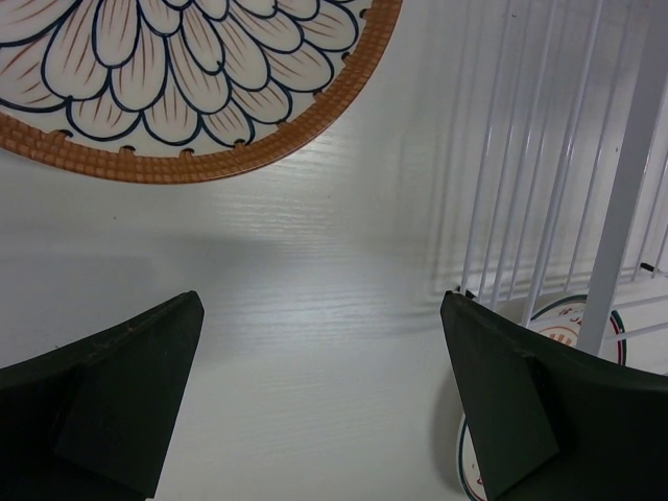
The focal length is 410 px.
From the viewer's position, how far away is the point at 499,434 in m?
0.097

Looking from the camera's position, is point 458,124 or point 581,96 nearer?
point 458,124

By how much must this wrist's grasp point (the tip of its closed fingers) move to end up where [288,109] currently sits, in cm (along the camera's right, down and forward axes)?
(-1.5, -8.0, 2.8)

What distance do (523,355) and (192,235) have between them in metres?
0.160

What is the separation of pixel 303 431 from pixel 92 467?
191mm

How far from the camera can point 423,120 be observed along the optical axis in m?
0.240

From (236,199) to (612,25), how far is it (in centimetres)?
29.5

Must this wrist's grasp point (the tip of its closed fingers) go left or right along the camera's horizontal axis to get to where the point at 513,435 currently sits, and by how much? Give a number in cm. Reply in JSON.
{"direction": "right", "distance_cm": 4.5}

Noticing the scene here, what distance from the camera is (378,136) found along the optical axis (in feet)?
0.752

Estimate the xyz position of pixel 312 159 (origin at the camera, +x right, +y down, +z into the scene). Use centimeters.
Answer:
(-1.3, -4.8, 21.5)

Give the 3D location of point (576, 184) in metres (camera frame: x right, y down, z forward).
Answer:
(0.186, -0.052, 0.316)

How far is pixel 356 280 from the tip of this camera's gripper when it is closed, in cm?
10.0

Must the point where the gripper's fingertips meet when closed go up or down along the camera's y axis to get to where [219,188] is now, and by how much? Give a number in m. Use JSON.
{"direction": "up", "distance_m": 0.049}

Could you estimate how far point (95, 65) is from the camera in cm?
15.6

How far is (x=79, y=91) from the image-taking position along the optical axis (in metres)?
0.151

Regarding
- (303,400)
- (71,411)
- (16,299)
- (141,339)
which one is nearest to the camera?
(71,411)

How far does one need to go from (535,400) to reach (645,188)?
37.8 centimetres

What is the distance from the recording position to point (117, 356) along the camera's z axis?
9.2cm

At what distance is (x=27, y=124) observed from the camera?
136 mm

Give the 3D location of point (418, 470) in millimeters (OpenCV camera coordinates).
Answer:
(63, 172, 318)

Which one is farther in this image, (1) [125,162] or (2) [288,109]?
(2) [288,109]

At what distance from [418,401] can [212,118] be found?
0.236 metres

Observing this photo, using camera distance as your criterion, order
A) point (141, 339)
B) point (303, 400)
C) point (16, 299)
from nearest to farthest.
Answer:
1. point (141, 339)
2. point (16, 299)
3. point (303, 400)

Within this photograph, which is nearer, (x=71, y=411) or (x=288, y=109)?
(x=71, y=411)

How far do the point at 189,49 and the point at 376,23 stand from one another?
3.19 inches

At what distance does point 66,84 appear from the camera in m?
0.149

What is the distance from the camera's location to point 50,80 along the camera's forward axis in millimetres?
147
